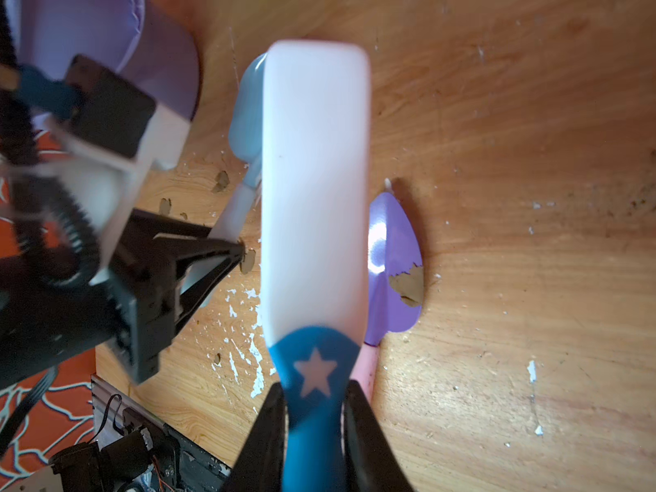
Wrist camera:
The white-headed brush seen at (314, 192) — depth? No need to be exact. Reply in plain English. I'd estimate 0.07m.
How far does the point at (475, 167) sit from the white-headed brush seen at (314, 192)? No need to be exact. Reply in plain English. Looks like 0.16m.
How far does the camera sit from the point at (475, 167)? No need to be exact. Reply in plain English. Somewhere near 0.19m.
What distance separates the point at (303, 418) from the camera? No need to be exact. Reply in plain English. It's roughly 0.07m from the lens.
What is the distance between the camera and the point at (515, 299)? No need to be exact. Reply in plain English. I'd say 0.18m.
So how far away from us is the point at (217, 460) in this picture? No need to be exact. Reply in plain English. 0.37m.
